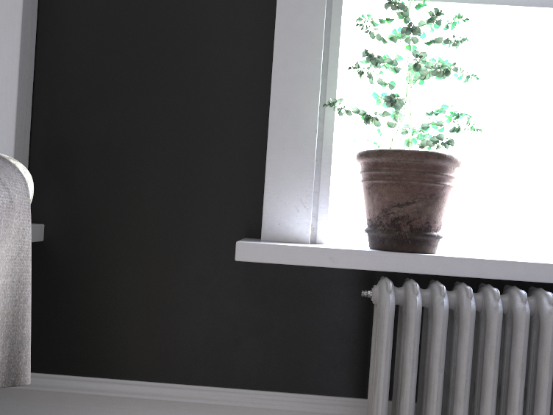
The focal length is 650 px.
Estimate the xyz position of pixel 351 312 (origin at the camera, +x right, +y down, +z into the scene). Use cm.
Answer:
(29, 40, 250)

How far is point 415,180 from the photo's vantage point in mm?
2168

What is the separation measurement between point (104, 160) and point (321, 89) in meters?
0.88

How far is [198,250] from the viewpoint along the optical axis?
8.27 ft

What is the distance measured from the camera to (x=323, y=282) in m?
2.50

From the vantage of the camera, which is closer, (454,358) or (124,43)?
(454,358)

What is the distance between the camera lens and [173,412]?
250cm

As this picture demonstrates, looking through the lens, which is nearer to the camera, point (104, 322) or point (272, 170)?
point (272, 170)

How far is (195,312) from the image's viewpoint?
2.52 metres

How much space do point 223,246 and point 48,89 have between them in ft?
3.00

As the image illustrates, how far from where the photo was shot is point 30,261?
1563mm

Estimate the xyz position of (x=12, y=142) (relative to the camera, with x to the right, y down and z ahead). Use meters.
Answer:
(-0.97, -0.24, 2.41)

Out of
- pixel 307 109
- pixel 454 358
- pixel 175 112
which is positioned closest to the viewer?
pixel 454 358

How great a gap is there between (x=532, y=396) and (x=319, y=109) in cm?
125

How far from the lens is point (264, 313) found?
2.51 m

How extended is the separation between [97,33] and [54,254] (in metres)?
0.87

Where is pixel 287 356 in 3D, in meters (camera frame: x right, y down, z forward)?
(0.04, 0.58, 2.50)

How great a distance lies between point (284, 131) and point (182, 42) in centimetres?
55

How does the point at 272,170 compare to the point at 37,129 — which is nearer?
the point at 272,170

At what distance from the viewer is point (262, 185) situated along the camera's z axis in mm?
2514

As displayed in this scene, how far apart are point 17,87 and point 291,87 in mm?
1010

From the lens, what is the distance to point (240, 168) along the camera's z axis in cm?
252

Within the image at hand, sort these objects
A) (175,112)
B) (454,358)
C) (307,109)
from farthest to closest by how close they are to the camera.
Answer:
1. (175,112)
2. (307,109)
3. (454,358)
